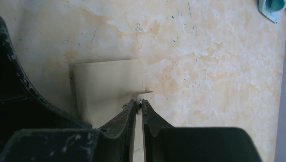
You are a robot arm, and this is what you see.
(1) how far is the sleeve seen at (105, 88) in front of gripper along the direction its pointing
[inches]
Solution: 0.4
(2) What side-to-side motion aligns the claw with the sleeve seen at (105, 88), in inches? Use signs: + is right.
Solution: -1.4
